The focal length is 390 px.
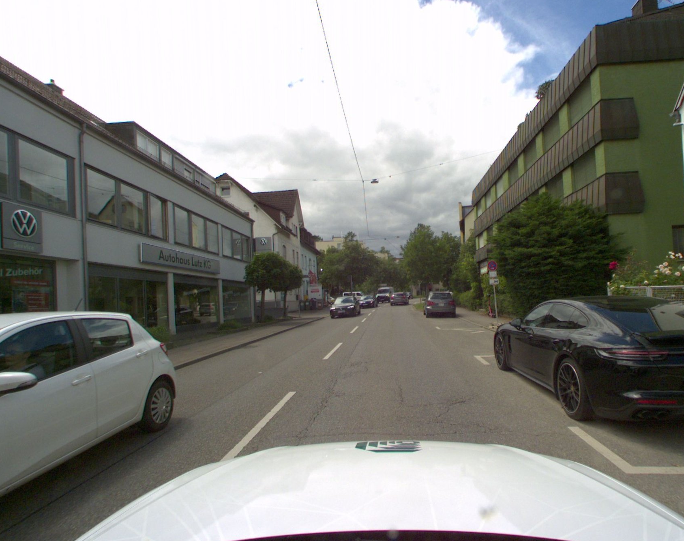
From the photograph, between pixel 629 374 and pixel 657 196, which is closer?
pixel 629 374

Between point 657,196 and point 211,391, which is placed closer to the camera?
point 211,391

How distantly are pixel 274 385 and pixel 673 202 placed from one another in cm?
1607

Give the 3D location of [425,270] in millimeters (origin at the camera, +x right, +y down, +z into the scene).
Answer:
(7346, 66, 33506)

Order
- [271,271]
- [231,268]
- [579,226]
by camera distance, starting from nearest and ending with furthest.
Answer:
[579,226], [271,271], [231,268]

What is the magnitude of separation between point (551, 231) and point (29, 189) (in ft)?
57.5

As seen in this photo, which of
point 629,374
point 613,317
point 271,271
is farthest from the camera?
point 271,271

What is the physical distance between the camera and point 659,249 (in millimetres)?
13750

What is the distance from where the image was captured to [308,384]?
6697 mm

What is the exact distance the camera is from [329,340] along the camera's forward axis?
506 inches

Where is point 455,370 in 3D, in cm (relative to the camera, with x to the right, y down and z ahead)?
(211, 183, 698)

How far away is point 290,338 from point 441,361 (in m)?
7.77

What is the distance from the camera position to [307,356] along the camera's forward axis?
9.64m

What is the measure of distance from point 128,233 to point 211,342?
19.2ft

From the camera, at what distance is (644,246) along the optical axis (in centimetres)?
1385

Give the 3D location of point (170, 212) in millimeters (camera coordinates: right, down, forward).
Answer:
(-7849, -2589, 19469)

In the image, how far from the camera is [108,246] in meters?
15.1

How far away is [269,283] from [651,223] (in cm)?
1839

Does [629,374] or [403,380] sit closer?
[629,374]

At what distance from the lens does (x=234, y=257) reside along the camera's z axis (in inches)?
1045

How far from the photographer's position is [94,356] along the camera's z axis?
411 cm

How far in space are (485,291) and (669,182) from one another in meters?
10.3

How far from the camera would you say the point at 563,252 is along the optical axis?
1386 cm
